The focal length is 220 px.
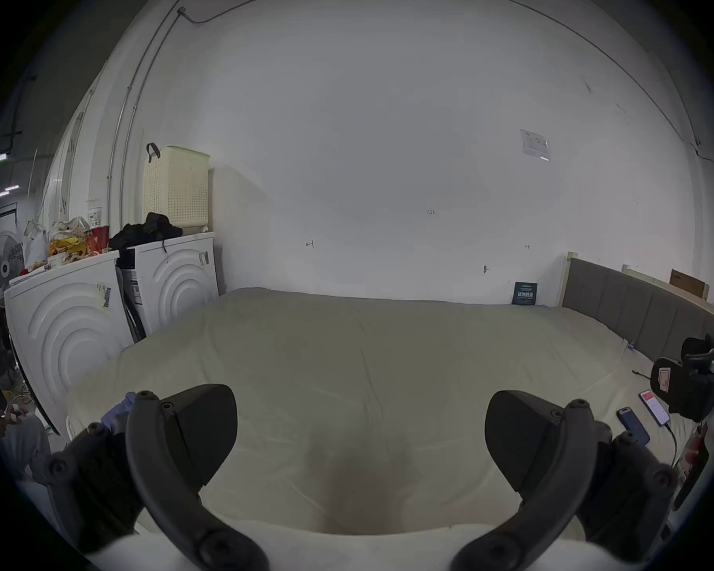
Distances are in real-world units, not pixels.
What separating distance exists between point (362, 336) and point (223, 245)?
3.671ft

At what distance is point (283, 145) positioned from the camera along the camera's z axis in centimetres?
107.5

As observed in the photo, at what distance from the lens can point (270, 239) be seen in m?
1.227

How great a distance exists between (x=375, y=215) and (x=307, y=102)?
79.7 centimetres

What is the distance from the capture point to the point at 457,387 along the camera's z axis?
0.489 m

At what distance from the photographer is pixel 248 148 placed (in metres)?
1.097

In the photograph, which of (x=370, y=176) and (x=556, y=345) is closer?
(x=556, y=345)

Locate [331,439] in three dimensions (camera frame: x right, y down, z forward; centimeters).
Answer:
(-4.9, 28.8, 35.3)

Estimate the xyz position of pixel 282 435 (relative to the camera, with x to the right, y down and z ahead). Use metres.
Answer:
(-0.144, 0.285, 0.349)

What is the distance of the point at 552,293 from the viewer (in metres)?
1.068

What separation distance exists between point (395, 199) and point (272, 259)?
0.769m

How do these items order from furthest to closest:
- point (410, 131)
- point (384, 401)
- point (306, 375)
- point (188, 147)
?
point (188, 147), point (410, 131), point (306, 375), point (384, 401)

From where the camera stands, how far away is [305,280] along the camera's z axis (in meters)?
1.260

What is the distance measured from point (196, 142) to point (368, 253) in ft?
4.869

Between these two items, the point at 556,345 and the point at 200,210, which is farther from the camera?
the point at 200,210

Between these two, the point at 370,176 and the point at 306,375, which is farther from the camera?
the point at 370,176

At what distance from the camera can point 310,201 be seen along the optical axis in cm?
114.4

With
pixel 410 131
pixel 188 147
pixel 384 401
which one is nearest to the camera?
pixel 384 401

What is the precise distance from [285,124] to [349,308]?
110.3 cm

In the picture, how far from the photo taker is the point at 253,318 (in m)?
0.834

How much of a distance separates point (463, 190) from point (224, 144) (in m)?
1.480

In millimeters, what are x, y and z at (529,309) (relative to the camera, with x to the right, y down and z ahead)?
(939, 130, 987)

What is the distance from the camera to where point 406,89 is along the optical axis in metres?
0.905
